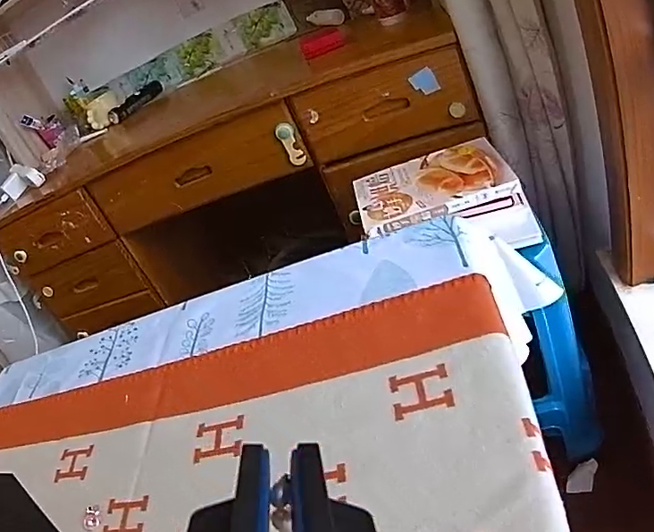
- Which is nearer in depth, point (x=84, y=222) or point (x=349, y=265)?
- Point (x=349, y=265) is nearer.
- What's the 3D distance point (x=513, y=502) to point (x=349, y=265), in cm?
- Best guess: 31.9 centimeters.
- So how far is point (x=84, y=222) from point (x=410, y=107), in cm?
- The distance is about 76.1 centimeters.
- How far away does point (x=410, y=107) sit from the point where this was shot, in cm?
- It's roughly 98.2 centimeters from the lens.
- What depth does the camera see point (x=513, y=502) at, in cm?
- Point (x=513, y=502) sits about 30.0 centimeters away.
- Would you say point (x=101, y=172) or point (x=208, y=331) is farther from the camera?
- Point (x=101, y=172) is the more distant one.
